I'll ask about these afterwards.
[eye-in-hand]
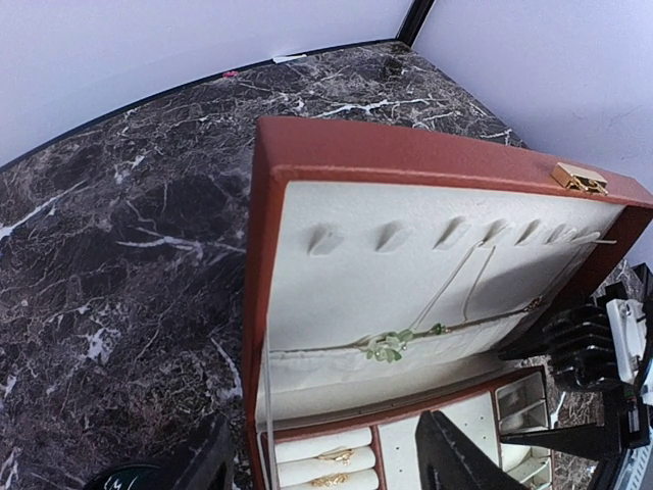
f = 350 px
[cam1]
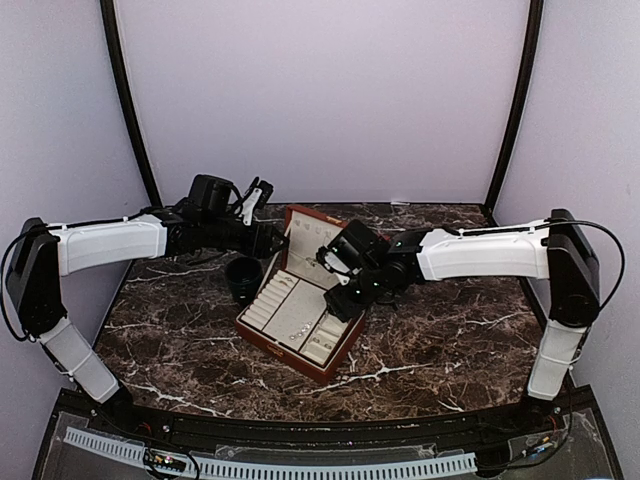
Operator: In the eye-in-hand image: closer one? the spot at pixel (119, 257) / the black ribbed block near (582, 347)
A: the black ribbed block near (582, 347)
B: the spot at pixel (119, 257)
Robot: A
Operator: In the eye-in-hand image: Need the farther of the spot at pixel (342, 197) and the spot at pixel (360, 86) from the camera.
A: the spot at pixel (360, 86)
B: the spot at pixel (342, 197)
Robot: A
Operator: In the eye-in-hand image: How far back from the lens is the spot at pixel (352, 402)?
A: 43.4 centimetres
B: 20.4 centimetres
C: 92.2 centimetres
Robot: B
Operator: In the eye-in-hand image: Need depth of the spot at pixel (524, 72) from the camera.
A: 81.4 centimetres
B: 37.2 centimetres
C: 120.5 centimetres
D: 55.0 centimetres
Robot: D
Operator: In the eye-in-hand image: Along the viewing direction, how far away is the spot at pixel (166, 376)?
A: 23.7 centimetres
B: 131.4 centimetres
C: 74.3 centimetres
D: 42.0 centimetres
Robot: A
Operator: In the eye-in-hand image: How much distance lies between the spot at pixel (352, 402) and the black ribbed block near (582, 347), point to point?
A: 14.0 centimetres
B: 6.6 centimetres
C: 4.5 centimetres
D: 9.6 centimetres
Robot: A
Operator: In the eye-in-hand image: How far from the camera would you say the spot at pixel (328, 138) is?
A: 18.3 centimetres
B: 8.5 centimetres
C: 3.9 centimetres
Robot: B
